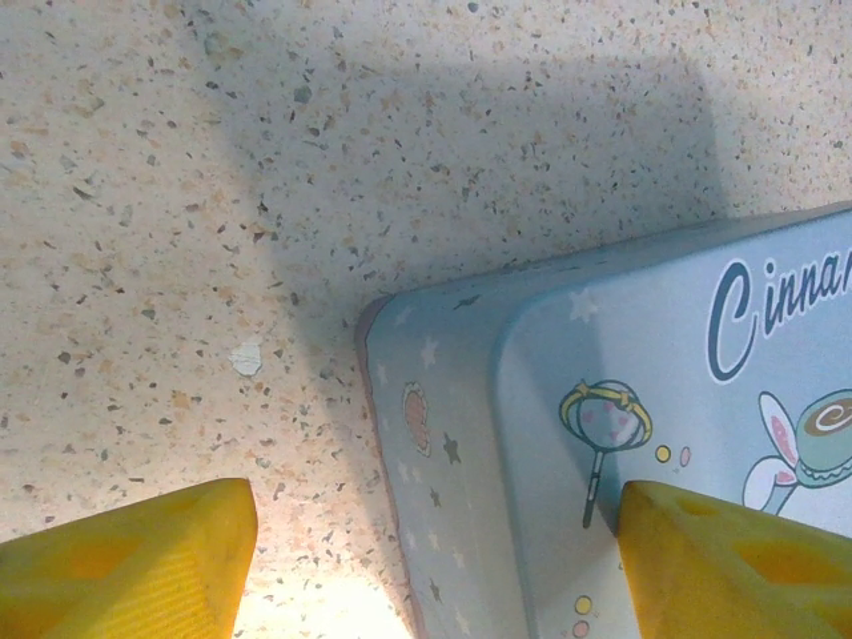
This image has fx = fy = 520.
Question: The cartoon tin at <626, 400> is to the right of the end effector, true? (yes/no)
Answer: yes

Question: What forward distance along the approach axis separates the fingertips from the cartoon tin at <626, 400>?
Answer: 0.7 centimetres

